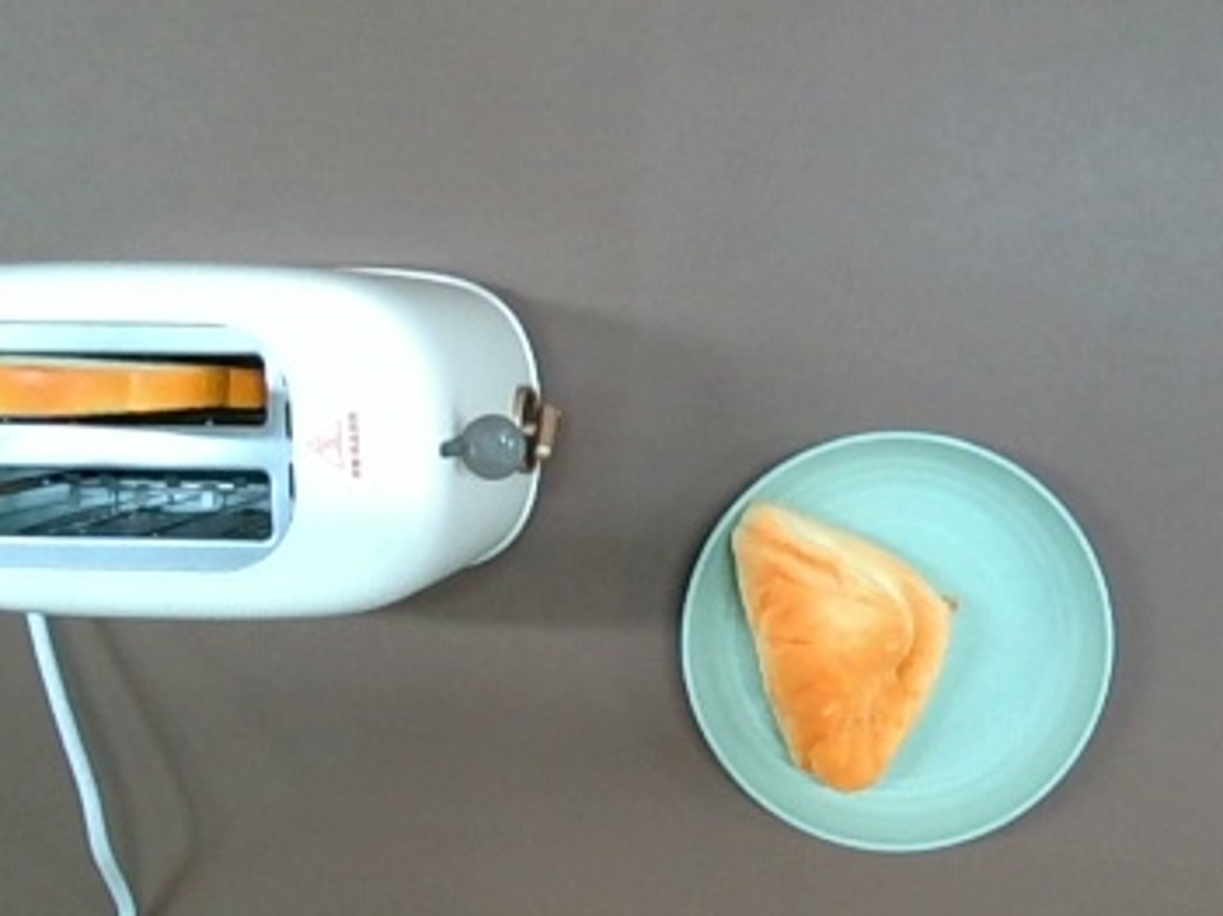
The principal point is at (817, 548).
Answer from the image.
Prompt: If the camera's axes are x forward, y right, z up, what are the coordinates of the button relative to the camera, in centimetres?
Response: (50.5, -12.2, 4.0)

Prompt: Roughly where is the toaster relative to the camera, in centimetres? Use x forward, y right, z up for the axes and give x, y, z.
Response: (49.4, -16.0, 0.7)

